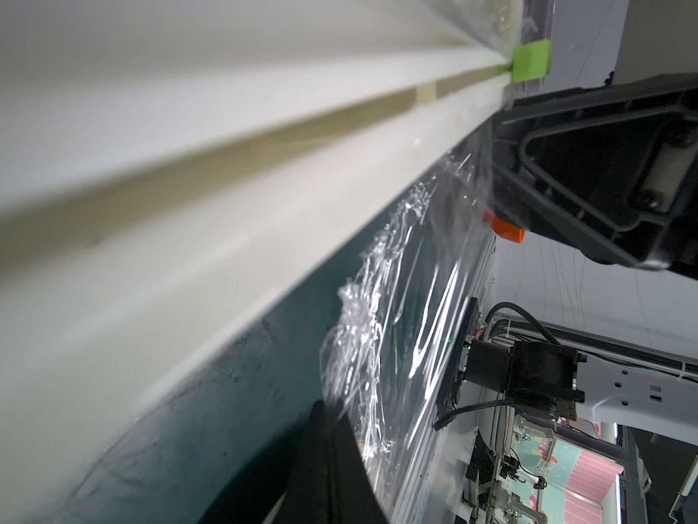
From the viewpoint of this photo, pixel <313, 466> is 6.9 centimeters away.
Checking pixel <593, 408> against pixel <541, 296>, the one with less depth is pixel <593, 408>.
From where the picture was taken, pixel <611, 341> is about 66.7 centimeters away.
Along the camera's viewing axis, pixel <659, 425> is 34.4 centimeters out.
